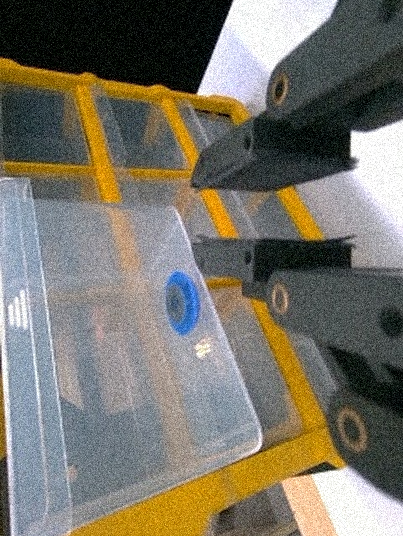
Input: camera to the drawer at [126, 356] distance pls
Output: 5.2 in
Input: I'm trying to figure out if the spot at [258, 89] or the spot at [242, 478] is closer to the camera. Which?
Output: the spot at [242, 478]
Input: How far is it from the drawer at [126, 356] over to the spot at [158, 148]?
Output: 10.9 in
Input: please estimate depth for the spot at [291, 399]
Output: 9.9 in
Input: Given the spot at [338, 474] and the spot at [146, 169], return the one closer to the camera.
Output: the spot at [146, 169]
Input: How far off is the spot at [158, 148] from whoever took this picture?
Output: 14.2 in
